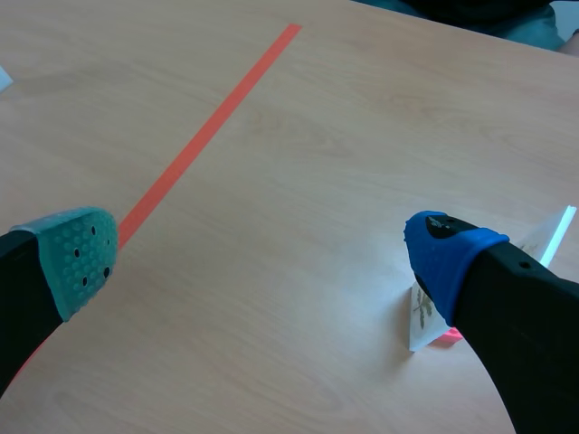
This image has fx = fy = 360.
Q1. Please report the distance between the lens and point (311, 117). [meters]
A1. 0.428 m

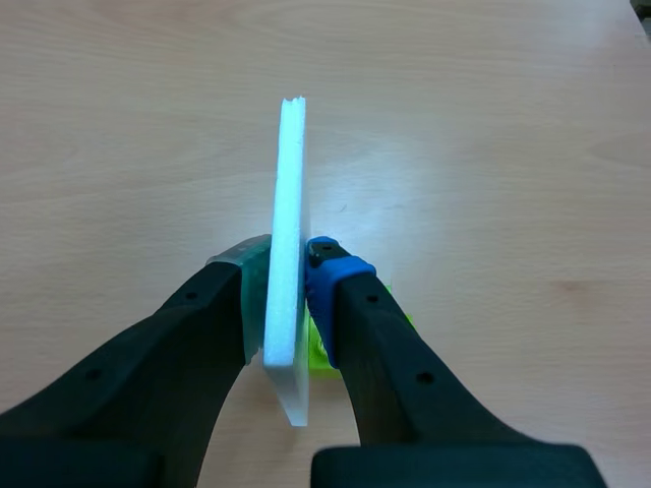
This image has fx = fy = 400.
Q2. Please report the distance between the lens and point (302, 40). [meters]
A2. 0.257 m

